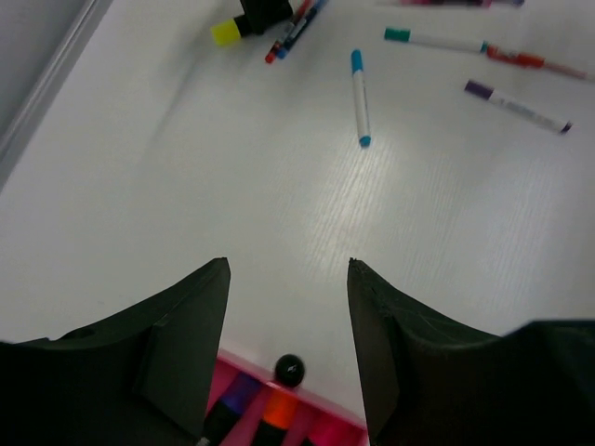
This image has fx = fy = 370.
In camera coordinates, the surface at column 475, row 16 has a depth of 45 cm.
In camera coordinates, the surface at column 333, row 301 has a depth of 38 cm.
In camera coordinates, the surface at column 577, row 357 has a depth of 3 cm.
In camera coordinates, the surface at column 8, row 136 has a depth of 46 cm.
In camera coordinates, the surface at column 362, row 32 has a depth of 45 cm.
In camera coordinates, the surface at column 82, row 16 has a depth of 49 cm.
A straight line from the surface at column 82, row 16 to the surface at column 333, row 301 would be 51 cm long.
